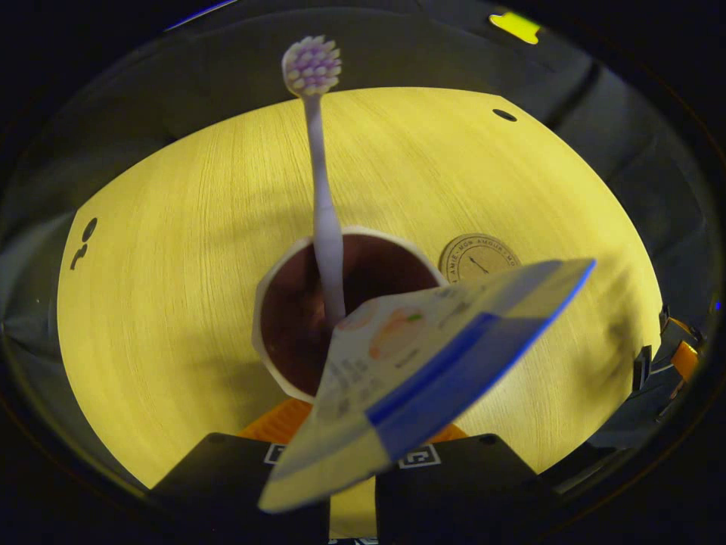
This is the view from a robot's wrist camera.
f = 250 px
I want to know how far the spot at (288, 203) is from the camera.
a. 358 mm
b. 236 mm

b.

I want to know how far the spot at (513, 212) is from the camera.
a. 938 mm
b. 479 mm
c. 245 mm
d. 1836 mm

c.

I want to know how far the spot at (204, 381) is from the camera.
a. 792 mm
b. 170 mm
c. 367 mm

b.

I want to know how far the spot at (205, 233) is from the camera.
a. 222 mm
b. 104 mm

a.

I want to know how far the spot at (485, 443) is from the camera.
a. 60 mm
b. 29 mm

a.

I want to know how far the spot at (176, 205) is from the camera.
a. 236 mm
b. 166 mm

a.

